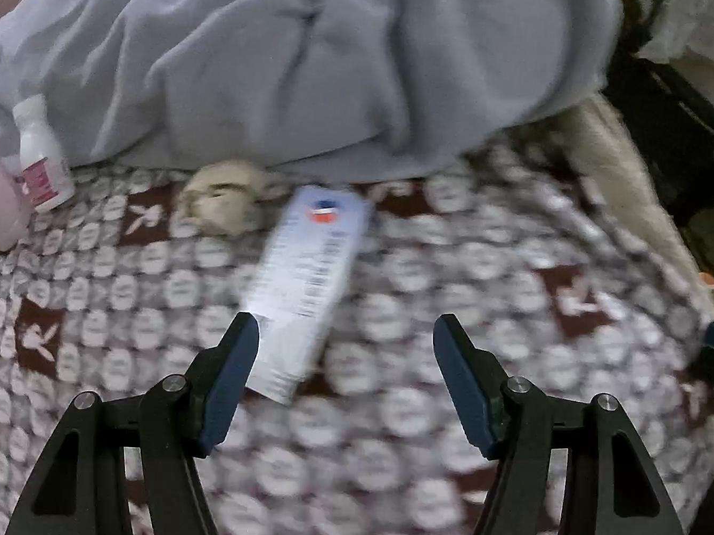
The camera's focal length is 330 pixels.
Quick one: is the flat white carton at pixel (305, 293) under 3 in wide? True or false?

true

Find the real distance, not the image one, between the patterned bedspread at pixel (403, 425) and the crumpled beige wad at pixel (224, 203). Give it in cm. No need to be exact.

~16 cm

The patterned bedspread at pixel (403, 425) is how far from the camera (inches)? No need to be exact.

~6 in

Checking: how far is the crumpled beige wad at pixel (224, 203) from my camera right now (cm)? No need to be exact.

~19 cm

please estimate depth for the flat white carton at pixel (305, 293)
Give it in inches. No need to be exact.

~7 in

